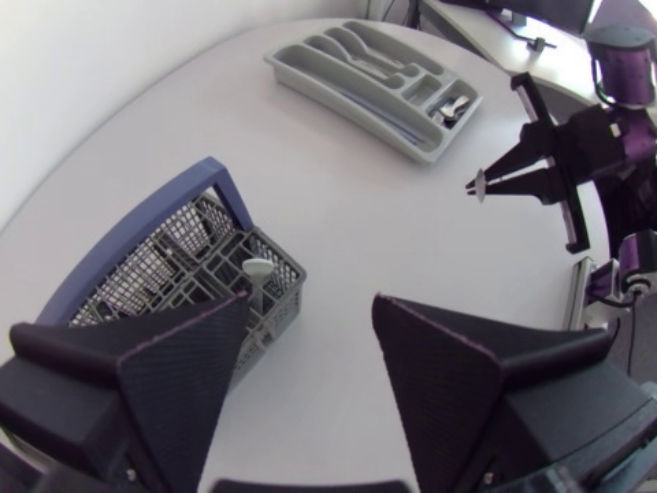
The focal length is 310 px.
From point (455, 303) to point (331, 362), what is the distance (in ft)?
0.57

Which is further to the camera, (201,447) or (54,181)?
(54,181)

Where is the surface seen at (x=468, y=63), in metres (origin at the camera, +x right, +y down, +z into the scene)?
(0.381, -0.472, 0.656)

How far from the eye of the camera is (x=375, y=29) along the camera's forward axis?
576 mm

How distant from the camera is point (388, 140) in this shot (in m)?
0.47

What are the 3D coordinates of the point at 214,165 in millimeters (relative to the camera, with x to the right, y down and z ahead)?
(-72, -51, 180)

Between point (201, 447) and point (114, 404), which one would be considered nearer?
point (114, 404)

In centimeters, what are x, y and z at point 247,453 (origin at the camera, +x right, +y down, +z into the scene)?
(-8.4, 22.9, 27.7)

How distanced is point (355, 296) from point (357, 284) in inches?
0.64

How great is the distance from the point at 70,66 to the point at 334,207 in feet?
1.76

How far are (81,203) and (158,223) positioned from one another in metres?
0.38

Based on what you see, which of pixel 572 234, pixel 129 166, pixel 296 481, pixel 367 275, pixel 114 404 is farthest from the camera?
pixel 129 166

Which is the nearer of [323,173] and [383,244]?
[383,244]

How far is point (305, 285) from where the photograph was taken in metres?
0.37

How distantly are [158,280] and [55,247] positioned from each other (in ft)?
1.00

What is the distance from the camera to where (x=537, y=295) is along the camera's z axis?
1.269 ft

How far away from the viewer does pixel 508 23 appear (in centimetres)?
88.1

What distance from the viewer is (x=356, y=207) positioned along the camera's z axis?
0.42m

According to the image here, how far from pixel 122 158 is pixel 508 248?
642 mm

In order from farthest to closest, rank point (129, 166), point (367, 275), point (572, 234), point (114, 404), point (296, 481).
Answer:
point (129, 166) → point (367, 275) → point (296, 481) → point (572, 234) → point (114, 404)

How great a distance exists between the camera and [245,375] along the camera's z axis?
315 millimetres

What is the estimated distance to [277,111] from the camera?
0.49 metres

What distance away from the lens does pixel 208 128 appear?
1.536ft
